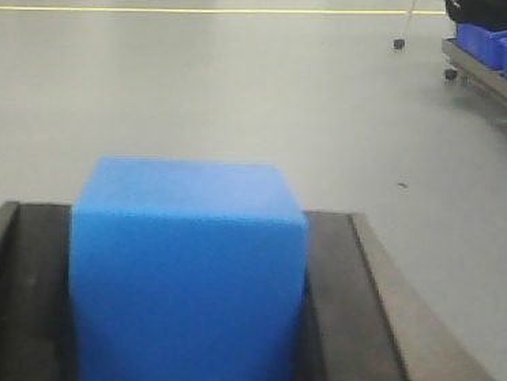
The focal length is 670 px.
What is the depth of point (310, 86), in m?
2.92
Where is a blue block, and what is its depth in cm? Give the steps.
Pixel: (190, 249)
Edge pixels: (71, 291), (300, 301)
Apparent size = sqrt((300 - 71)^2 + (301 - 291)^2) = 229 px
True size ≈ 3.2 cm
Distance = focal length * true size / apparent size = 670 * 3.2 / 229 = 9.4 cm
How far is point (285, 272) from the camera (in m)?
0.09
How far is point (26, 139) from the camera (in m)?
2.44
